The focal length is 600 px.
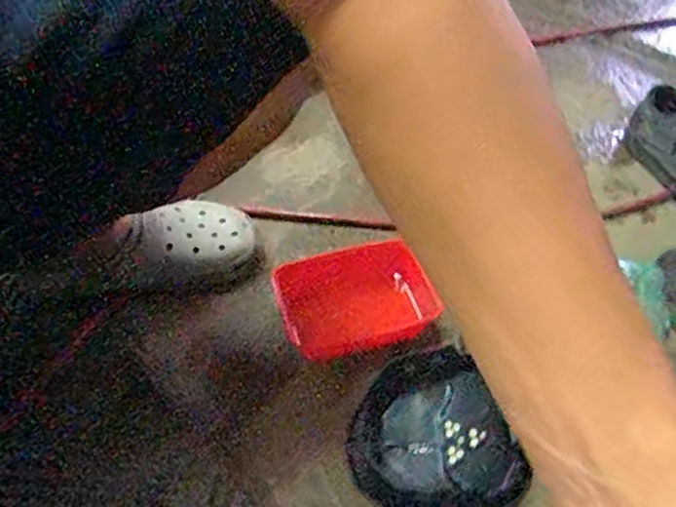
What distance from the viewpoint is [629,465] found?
20.8 cm

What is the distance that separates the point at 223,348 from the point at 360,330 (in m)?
0.15

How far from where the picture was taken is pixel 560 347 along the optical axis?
226 millimetres

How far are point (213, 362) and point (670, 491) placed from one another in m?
0.50

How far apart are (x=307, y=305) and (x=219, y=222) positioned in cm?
15.2

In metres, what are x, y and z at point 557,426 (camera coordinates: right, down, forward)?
(0.082, 0.064, 0.225)

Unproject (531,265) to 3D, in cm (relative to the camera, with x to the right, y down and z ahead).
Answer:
(7.4, 0.5, 23.2)

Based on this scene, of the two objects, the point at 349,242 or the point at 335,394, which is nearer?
the point at 335,394

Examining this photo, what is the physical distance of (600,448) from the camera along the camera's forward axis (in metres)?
0.21

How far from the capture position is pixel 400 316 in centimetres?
68.1

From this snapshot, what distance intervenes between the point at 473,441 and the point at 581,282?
395mm

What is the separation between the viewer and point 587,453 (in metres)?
0.22

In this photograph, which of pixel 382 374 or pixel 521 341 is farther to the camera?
pixel 382 374

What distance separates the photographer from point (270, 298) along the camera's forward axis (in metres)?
0.68

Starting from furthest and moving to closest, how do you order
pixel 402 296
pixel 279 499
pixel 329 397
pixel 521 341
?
pixel 402 296
pixel 329 397
pixel 279 499
pixel 521 341

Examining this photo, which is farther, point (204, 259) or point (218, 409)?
point (204, 259)

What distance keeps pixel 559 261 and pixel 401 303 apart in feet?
1.53

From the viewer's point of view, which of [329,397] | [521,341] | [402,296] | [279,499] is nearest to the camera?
[521,341]

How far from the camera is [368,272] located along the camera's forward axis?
0.72 meters

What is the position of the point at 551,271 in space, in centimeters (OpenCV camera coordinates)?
(8.1, 0.7, 22.8)

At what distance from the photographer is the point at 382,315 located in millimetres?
682

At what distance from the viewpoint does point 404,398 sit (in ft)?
2.04

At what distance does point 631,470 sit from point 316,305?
0.49 metres
